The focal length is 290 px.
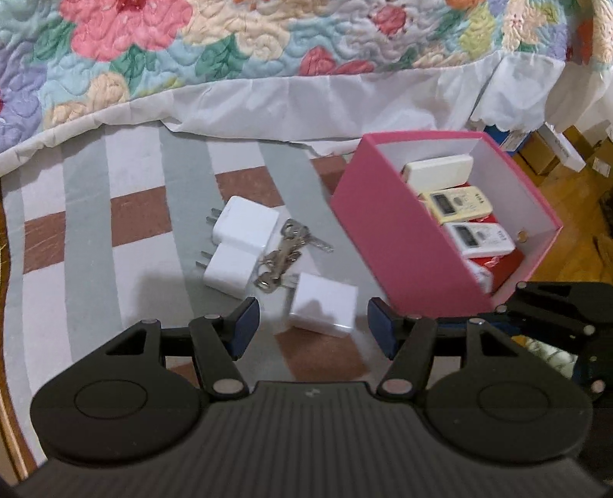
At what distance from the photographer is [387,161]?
242 mm

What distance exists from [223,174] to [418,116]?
0.345 meters

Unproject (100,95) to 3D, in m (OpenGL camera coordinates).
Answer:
(-0.221, 0.160, -0.215)

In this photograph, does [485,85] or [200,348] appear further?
[485,85]

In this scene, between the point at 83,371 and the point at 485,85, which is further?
the point at 485,85

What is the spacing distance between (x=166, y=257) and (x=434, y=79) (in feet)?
1.513

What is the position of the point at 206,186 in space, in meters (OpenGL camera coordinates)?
(-0.119, 0.074, -0.323)

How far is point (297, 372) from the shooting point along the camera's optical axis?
0.239 meters

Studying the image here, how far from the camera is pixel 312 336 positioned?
0.261m

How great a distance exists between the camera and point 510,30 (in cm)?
36.7

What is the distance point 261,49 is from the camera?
0.272 meters

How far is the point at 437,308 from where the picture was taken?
0.238 m

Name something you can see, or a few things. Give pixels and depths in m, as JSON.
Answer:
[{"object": "pink box", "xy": [407, 244], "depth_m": 0.252}, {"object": "white skirt", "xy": [307, 102], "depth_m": 0.340}, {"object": "floral quilt", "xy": [229, 44], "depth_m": 0.257}]

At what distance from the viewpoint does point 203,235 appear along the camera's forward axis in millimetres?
288

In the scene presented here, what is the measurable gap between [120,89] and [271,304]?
11.15 inches

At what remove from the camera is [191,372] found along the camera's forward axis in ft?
0.705

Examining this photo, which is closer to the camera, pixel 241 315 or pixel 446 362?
pixel 241 315

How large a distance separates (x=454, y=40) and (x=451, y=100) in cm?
11.8
